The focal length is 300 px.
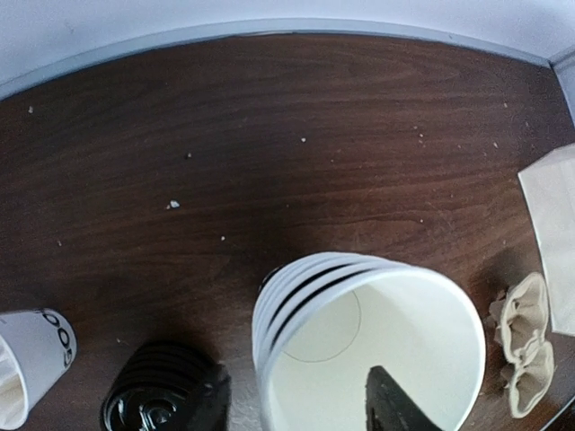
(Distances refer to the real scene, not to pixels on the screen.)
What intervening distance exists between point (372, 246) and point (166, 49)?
303 millimetres

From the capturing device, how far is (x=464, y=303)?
0.093 metres

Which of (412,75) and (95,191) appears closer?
(95,191)

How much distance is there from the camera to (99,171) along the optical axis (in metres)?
0.247

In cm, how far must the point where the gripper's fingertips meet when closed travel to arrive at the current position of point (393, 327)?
8.5

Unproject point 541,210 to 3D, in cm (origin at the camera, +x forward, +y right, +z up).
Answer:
(34.0, 35.7, 2.0)

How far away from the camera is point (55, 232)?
233 millimetres

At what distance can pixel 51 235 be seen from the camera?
231 millimetres

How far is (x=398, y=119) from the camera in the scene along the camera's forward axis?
0.318 m

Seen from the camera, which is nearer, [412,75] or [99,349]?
[99,349]

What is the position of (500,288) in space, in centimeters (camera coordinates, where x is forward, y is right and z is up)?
(33.7, 27.6, -8.6)

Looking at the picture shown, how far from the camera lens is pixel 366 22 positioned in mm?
326

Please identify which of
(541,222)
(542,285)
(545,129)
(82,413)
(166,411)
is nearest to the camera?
(166,411)

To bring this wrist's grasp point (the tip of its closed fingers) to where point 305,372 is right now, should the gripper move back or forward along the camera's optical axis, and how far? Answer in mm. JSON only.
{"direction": "forward", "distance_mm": 84}

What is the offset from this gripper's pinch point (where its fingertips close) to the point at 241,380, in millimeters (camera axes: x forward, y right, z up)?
(168, -53, -97)

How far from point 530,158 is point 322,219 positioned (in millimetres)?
368

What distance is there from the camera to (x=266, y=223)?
278mm

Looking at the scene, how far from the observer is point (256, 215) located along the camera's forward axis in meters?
0.277

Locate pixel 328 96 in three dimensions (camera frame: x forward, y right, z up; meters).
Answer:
(0.302, 0.035, 0.136)

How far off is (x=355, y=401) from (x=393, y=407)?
3.66 inches

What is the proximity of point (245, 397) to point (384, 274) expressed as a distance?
24.3cm

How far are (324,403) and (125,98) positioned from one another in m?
0.315

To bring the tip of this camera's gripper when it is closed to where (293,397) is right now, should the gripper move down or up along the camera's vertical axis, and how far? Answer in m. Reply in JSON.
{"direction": "down", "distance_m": 0.041}

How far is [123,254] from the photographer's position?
0.247m

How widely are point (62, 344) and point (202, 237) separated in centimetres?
16.9

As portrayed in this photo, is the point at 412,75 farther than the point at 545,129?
No

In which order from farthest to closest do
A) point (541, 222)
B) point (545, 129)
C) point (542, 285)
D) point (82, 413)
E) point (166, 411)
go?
point (545, 129) → point (541, 222) → point (542, 285) → point (82, 413) → point (166, 411)
